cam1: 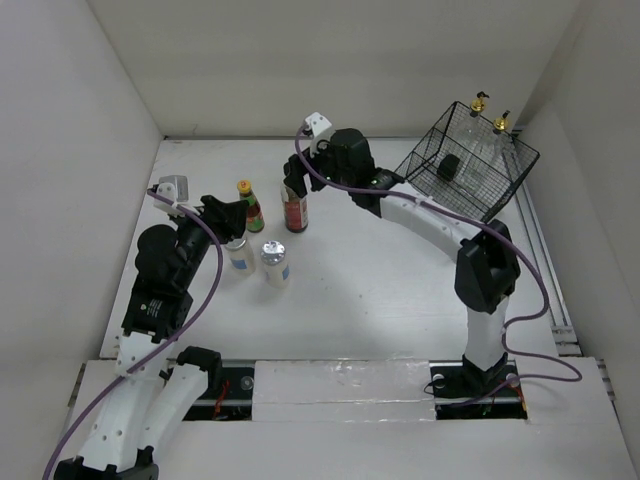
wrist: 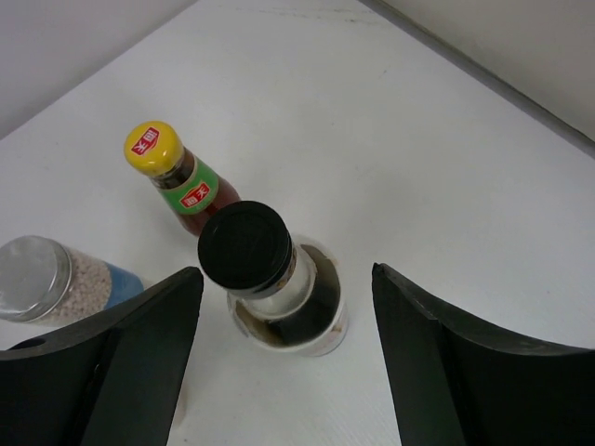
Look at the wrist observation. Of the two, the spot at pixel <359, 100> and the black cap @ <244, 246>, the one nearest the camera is the black cap @ <244, 246>.
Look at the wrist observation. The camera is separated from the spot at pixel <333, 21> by 48.4 centimetres.
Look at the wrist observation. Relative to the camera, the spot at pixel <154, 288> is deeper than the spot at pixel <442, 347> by 4.0 centimetres.
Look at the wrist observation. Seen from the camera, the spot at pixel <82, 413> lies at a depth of 7.0 centimetres.
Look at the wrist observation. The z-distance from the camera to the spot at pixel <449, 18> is 43.2 centimetres.
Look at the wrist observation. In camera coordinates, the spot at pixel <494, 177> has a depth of 37.9 centimetres.
